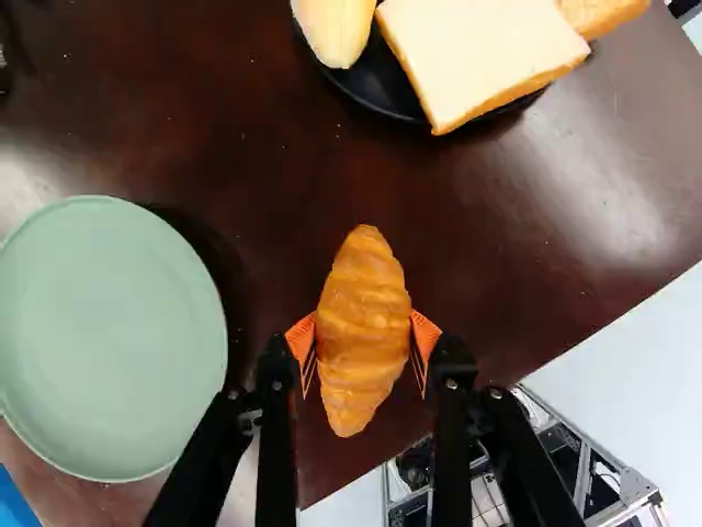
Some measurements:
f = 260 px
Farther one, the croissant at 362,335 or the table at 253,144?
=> The table sits farther back.
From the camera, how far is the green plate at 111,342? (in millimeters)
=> That's 236 mm.
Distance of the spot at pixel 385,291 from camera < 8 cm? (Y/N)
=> N
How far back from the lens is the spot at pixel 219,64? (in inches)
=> About 9.1 in from the camera.
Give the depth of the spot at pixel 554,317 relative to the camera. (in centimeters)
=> Its depth is about 22.1 cm.
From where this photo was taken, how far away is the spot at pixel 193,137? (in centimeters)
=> Around 23.3 cm.
